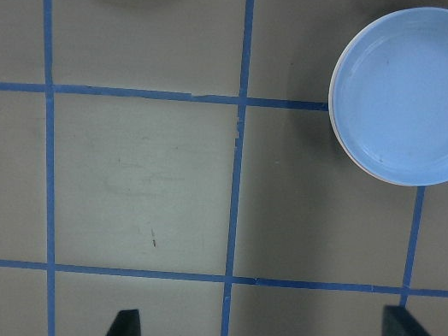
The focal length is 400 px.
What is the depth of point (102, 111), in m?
0.505
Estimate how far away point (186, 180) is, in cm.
52.0
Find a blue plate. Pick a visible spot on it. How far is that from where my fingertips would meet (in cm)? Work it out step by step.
Where the fingertips would meet: at (258, 316), depth ≈ 16.0 cm
Blue plate: at (415, 93), depth ≈ 48.6 cm
Forward = object depth − fingertip depth = 48.6 − 16.0 = 32.6 cm
Right of the fingertips ≈ 21.6 cm
Down from the fingertips ≈ -15.5 cm
Straight-line distance = √(forward² + right² + down²) = √(32.6² + 21.6² + (-15.5)²) = 42.1 cm
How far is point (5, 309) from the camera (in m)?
0.557
